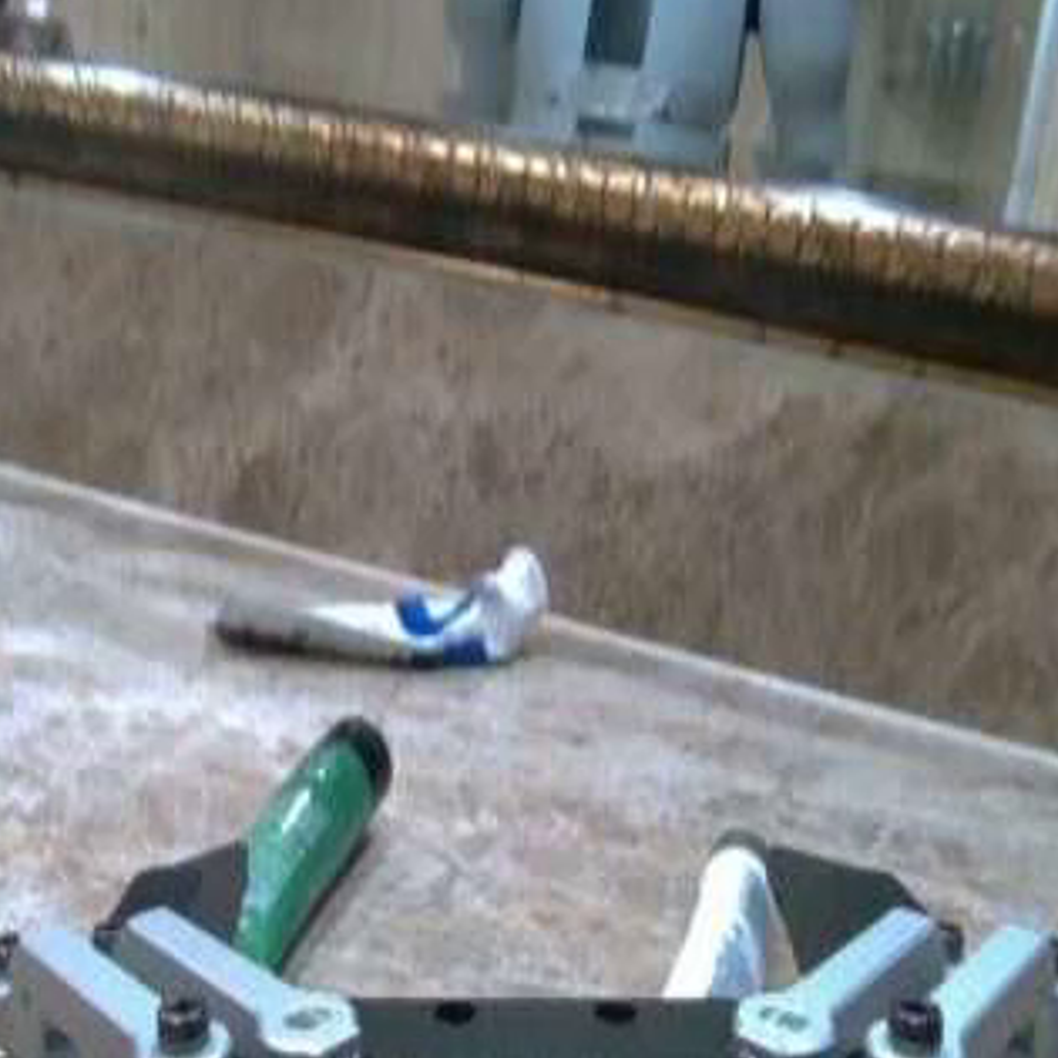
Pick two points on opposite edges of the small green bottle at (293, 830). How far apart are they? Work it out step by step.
Real size ≈ 3.0 cm
Edge pixels: (261, 809), (351, 868)
Size in the image = √((351 − 261)² + (868 − 809)²) = 108 px
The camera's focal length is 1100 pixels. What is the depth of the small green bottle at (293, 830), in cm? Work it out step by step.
Distance from the camera = focal length × real size / size in the image = 1100 × 3.0 / 108 = 30.6 cm
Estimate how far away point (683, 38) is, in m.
1.32
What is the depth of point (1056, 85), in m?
1.96
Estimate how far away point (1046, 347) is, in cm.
49.6
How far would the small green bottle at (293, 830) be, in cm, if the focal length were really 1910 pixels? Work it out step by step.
Distance from the camera = focal length × real size / size in the image = 1910 × 3.0 / 108 = 53.1 cm
